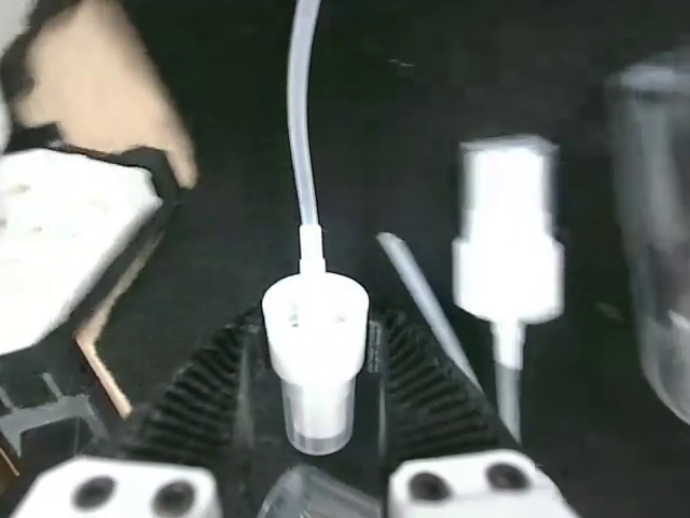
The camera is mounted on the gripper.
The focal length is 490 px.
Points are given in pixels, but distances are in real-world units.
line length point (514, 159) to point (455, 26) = 3.4 centimeters
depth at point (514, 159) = 11.9 centimeters
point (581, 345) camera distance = 14.2 centimeters
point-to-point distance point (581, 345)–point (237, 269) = 10.2 centimeters
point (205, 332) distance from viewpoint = 14.7 centimeters
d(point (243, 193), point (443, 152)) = 5.4 centimeters
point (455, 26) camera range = 11.6 centimeters
